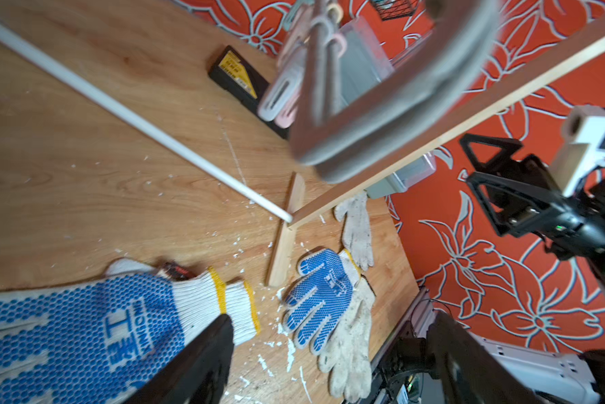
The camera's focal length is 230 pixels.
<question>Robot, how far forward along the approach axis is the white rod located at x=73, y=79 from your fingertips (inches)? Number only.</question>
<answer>8.7</answer>
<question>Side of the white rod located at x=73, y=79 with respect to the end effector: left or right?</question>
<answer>left</answer>
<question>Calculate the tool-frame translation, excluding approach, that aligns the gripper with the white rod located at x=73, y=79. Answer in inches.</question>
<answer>left by 11.3; up by 3.1</answer>
